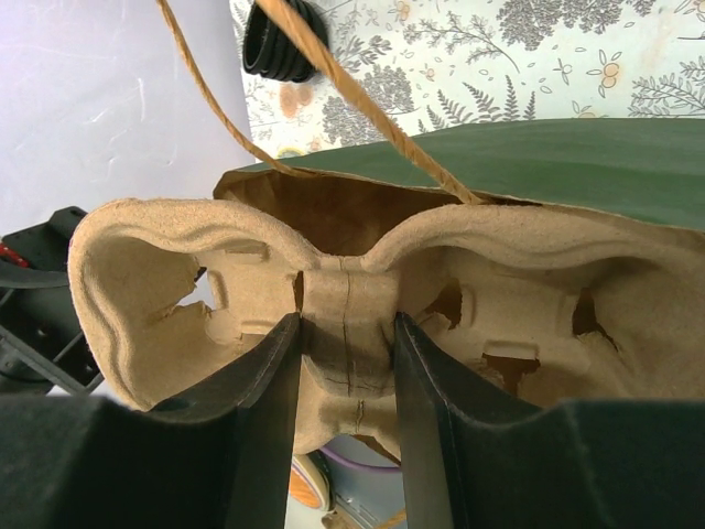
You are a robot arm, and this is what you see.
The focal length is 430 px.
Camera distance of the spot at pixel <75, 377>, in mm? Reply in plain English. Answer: Looking through the camera, the spot at pixel <75, 377> is about 225 mm away.
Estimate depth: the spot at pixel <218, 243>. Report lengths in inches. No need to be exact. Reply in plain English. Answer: The spot at pixel <218, 243> appears at a camera distance of 6 in.
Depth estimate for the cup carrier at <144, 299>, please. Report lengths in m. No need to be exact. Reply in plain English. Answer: The cup carrier at <144, 299> has a depth from the camera of 0.17 m.
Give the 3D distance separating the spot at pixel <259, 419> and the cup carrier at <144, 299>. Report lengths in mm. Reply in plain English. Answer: The distance from the spot at pixel <259, 419> to the cup carrier at <144, 299> is 117 mm.
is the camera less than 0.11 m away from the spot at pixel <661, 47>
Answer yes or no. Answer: No
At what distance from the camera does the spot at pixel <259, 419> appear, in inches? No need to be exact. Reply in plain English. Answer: The spot at pixel <259, 419> is at a depth of 3 in.
